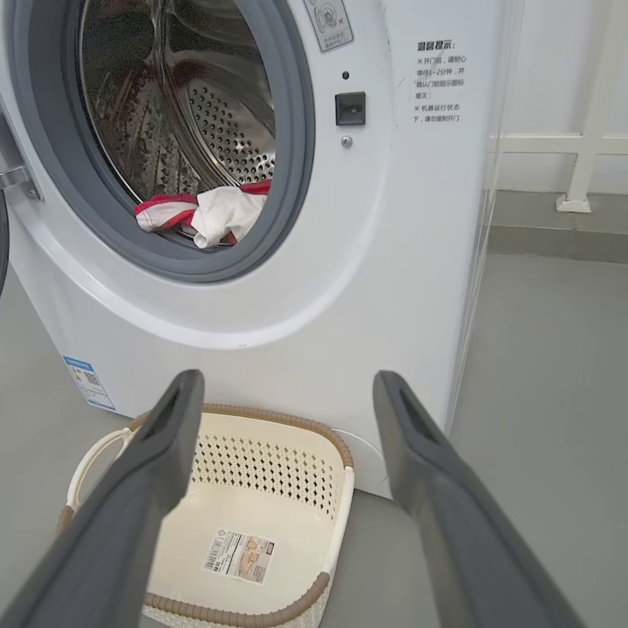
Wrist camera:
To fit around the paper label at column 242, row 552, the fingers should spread 5.1 cm.
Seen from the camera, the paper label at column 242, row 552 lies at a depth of 55.4 cm.
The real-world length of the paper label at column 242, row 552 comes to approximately 8.4 cm.
